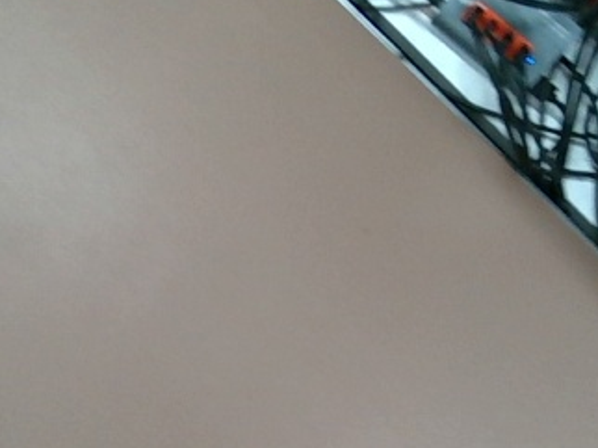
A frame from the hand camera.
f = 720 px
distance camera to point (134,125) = 54.1 cm.
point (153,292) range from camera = 52.3 cm.
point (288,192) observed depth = 54.9 cm.
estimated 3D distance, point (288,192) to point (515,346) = 20.9 cm.
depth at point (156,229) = 53.1 cm.
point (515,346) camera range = 55.4 cm.
